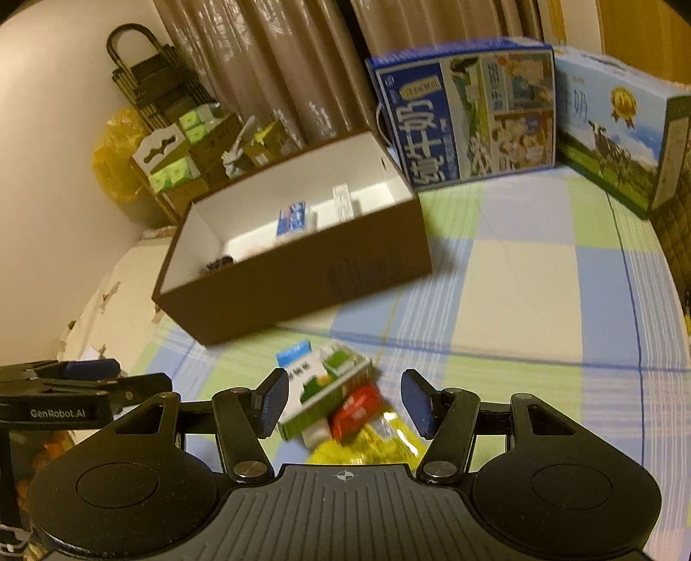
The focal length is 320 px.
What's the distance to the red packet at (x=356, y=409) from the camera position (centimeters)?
28.3 cm.

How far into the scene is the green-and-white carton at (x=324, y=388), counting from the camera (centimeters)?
I'd estimate 28.6 cm.

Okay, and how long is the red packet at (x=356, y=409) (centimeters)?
Estimated 6.0 cm.

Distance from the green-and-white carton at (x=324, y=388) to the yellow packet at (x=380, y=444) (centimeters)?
It's about 7.4 cm.

